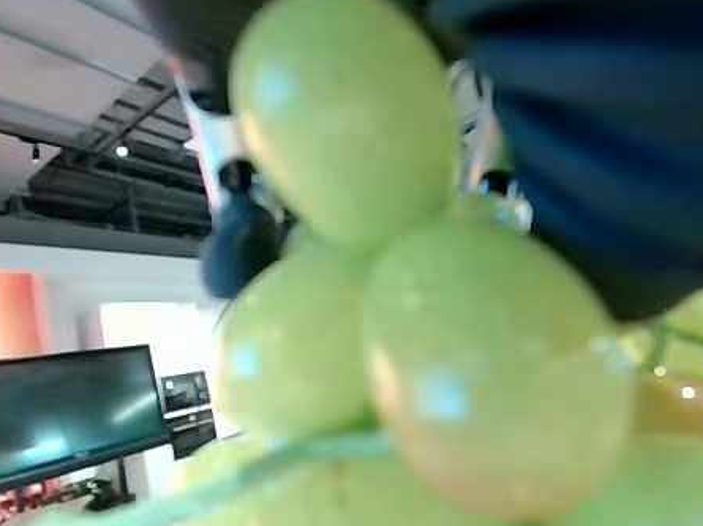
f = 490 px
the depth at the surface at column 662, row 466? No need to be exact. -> 57 millimeters
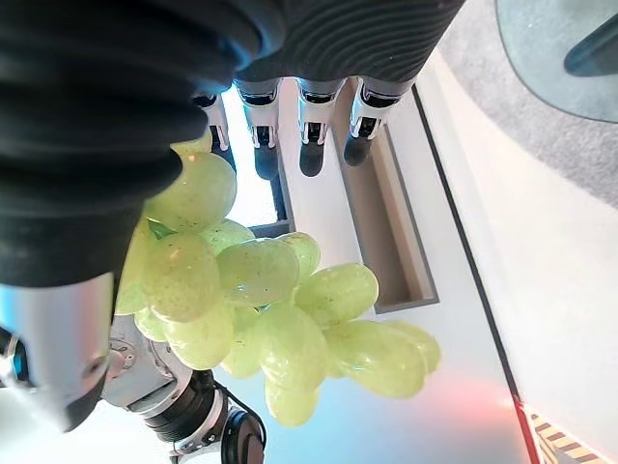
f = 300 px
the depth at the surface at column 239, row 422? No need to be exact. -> 311 millimeters
